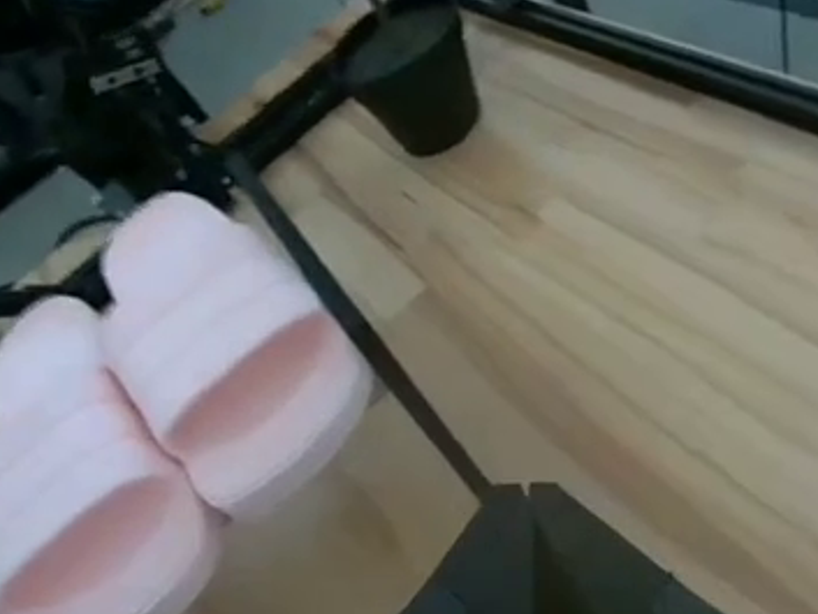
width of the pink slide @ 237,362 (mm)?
Roughly 89 mm.

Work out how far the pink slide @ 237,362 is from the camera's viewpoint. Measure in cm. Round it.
Roughly 32 cm.

